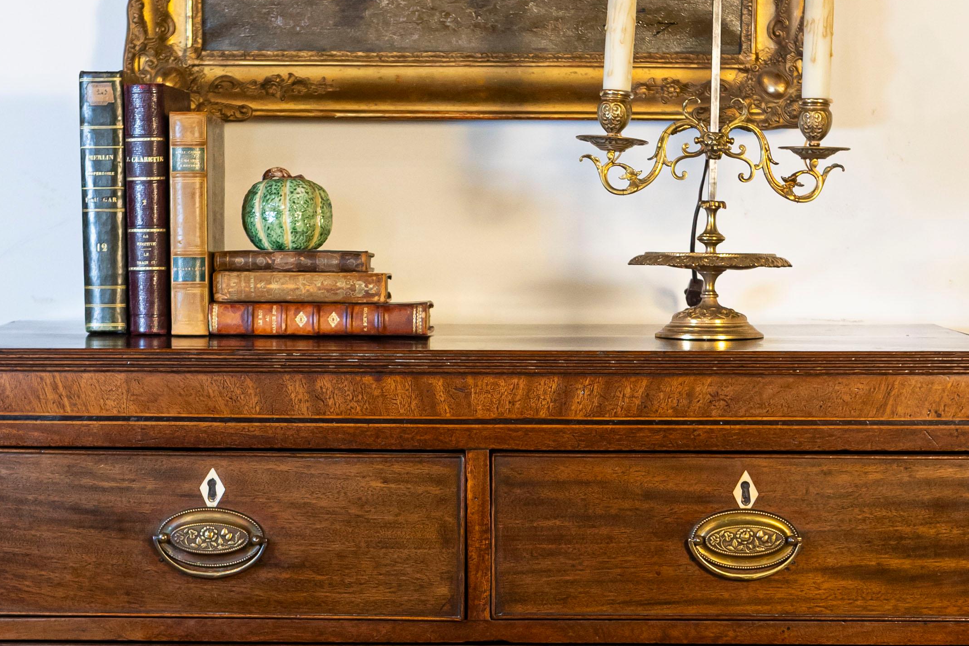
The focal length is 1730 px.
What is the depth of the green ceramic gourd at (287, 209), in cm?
225.8
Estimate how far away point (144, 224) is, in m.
2.164
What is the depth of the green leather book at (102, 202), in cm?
218.2
